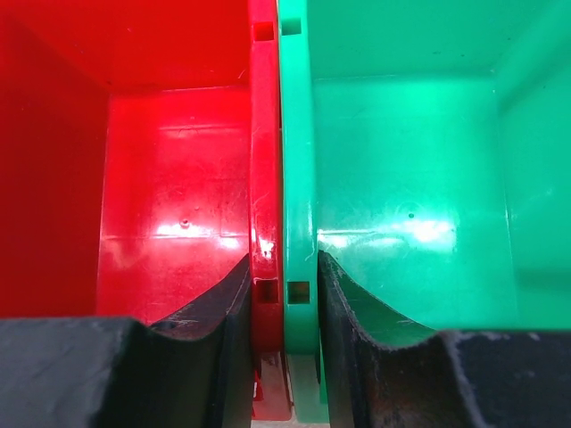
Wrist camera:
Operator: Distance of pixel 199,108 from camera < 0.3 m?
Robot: Yes
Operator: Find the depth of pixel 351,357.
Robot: 0.062 m
